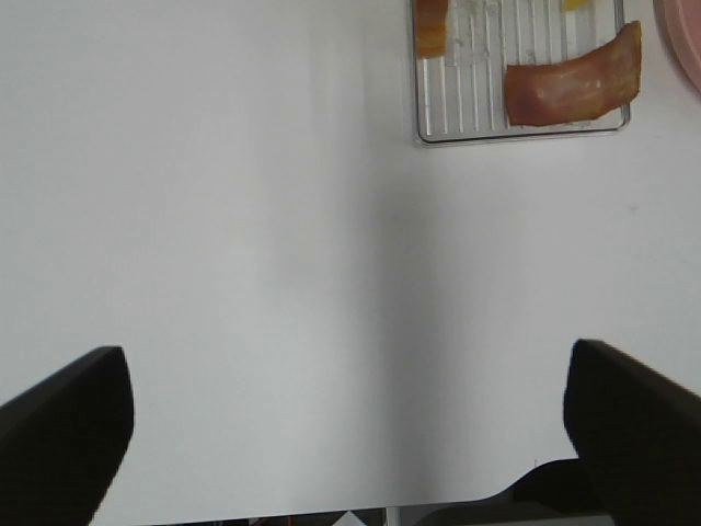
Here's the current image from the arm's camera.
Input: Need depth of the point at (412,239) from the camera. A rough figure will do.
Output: 15 in
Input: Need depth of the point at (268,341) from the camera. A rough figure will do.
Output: 15 in
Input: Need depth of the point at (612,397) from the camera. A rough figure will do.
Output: 4 in
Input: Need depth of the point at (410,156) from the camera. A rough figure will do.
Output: 15 in
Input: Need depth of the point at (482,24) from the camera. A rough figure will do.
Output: 15 in
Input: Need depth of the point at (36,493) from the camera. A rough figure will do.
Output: 3 in
